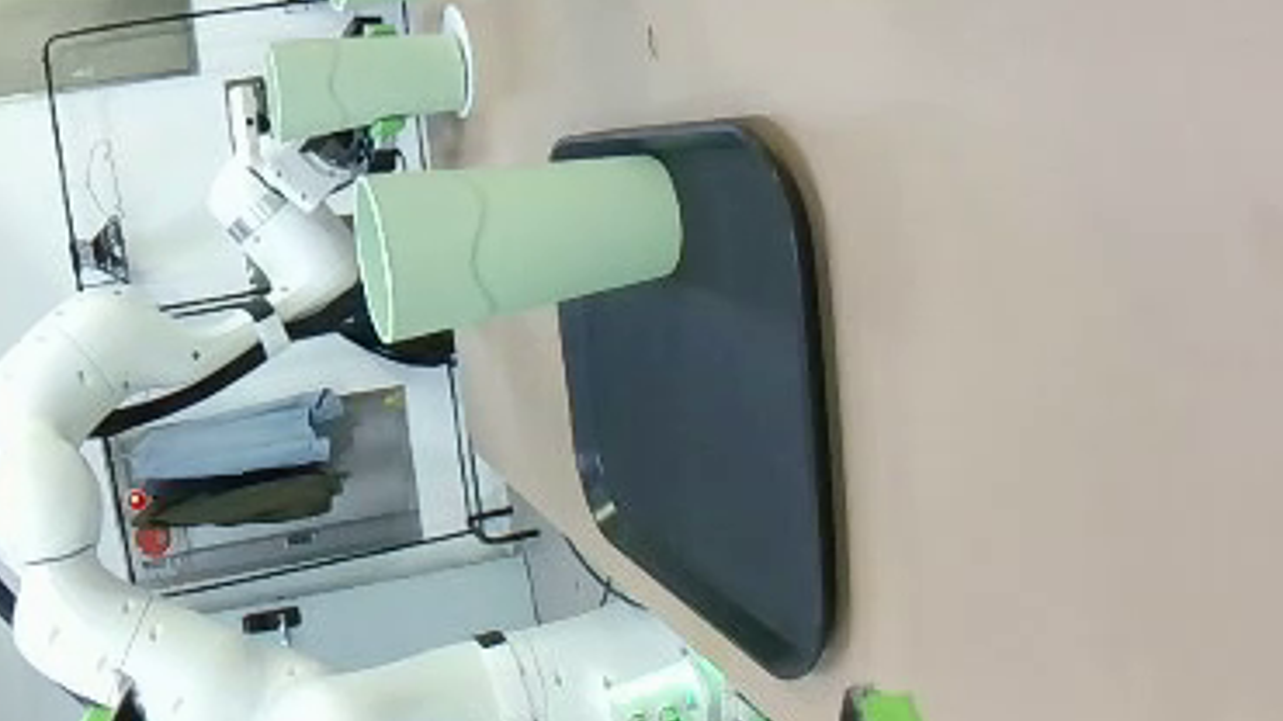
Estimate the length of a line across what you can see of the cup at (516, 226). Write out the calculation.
True size ≈ 7.0 cm
Opposite edges: (503, 169), (534, 305)
Size in the image = √((534 - 503)² + (305 - 169)²) = 139 px
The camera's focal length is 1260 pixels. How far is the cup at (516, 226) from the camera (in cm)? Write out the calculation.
Depth = focal length · true size / size in the image = 1260 · 7.0 / 139 = 63.5 cm
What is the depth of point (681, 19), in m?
0.604
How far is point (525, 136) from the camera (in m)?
0.893
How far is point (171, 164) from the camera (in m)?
4.203
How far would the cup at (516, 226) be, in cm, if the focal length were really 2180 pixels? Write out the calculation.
Depth = focal length · true size / size in the image = 2180 · 7.0 / 139 = 109.8 cm
